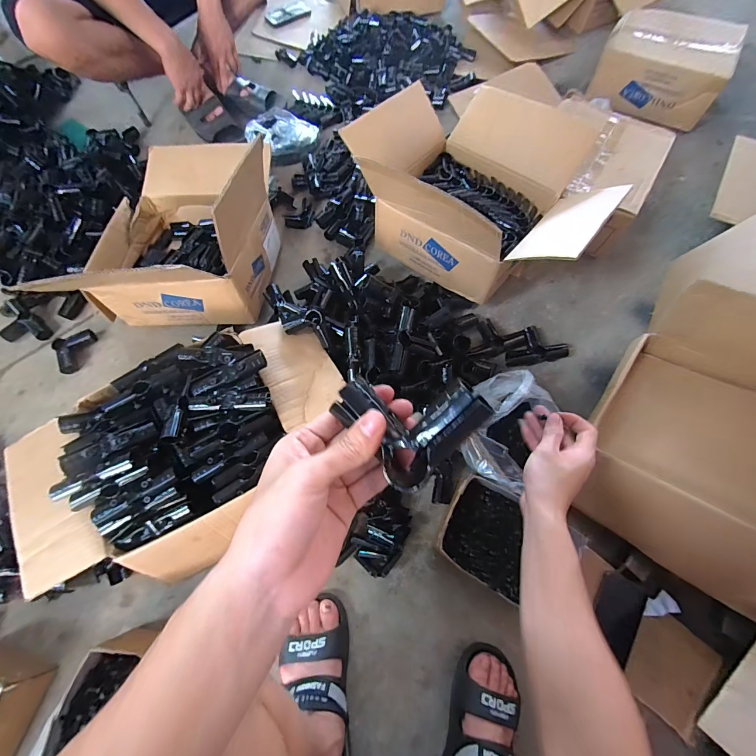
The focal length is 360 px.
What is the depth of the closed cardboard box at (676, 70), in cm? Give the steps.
Edge pixels: (610, 33), (734, 74)
Physical span: about 39.7 cm
Apparent span = sqrt((734 - 610)^2 + (74 - 33)^2) = 131 px
Distance from the camera = focal length * physical span / apparent span = 360 * 39.7 / 131 = 109.1 cm
